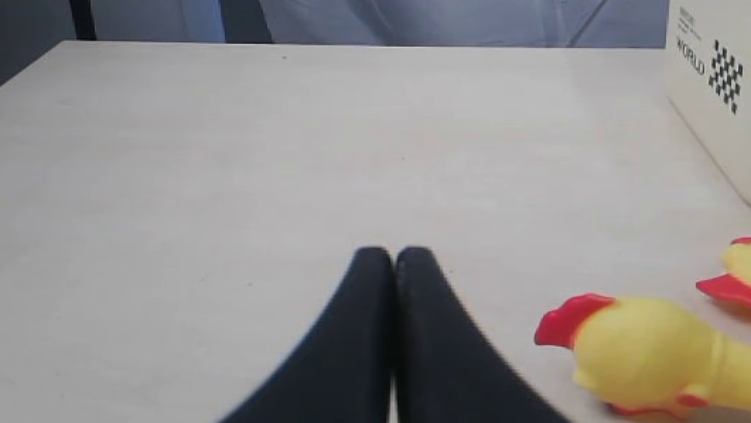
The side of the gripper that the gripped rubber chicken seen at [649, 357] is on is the right.
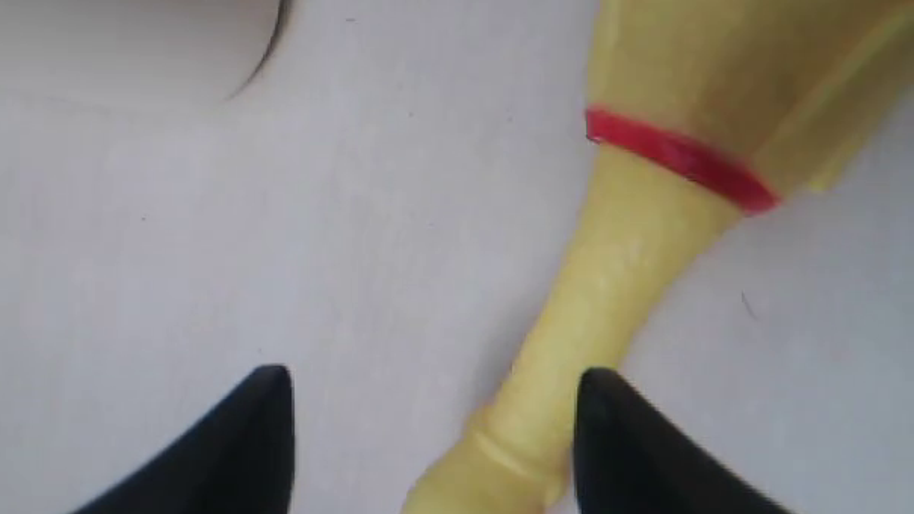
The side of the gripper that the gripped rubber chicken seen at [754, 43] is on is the right.
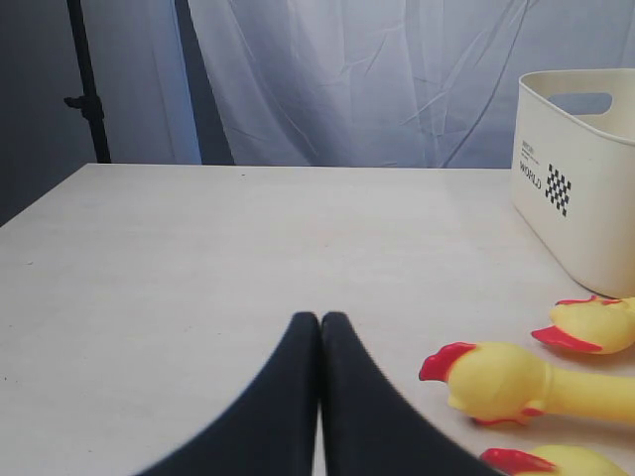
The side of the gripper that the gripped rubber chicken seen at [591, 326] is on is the right.
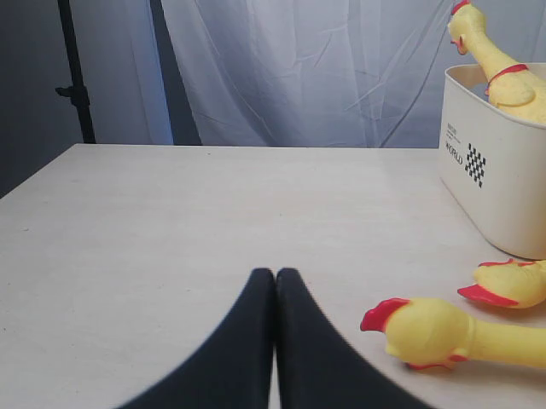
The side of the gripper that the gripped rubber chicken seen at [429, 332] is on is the right.
